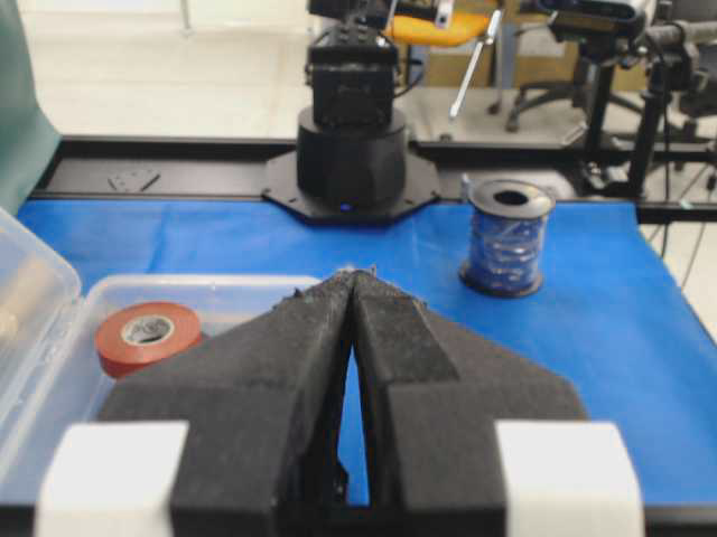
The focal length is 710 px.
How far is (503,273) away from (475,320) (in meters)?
0.052

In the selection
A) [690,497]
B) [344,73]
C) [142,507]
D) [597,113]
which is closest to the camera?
[142,507]

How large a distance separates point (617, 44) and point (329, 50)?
0.937 ft

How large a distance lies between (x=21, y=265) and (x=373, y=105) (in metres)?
0.351

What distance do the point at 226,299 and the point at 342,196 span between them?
0.762 feet

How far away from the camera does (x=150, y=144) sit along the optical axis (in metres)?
0.873

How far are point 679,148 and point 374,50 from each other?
485 mm

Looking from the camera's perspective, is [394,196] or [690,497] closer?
[690,497]

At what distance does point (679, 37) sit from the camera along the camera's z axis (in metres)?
0.763

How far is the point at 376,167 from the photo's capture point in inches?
27.76

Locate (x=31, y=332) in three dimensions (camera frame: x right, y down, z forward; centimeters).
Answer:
(-21.7, 4.8, 49.2)

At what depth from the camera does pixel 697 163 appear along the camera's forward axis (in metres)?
0.947

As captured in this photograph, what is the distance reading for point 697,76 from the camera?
30.72 inches

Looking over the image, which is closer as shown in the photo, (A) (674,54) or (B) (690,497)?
(B) (690,497)

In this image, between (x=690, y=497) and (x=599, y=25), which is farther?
(x=599, y=25)

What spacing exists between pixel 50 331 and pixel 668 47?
0.672 meters

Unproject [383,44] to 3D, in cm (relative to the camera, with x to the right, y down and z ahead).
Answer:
(3.6, -20.7, 66.9)

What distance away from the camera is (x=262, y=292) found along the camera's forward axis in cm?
52.1

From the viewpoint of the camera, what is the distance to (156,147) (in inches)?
34.35

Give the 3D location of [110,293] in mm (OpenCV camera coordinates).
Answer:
(-169, 21, 513)

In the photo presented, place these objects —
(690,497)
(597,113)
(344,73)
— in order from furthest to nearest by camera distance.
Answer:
(597,113) > (344,73) > (690,497)

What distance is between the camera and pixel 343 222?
28.03 inches

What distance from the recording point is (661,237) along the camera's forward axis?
80.7 cm
